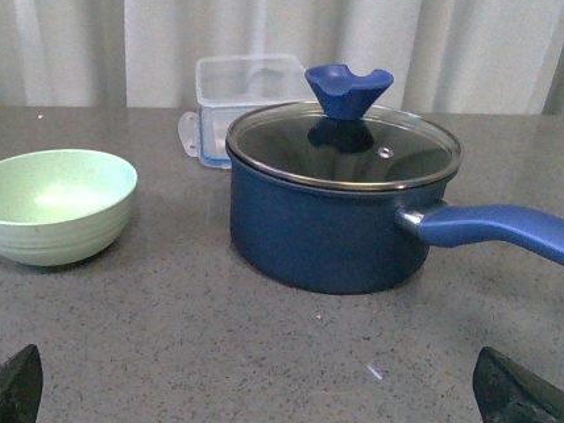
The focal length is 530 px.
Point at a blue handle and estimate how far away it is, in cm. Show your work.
Location: (345, 94)
Edge pixels: (314, 92), (384, 92)
Span in the image = 384 - 314 = 70 px
Actual span ≈ 4.7 cm
Depth = focal length · actual span / span in the image = 530 · 4.7 / 70 = 35.6 cm
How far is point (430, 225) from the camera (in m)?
0.312
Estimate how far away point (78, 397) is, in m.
0.290
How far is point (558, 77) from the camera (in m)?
0.748
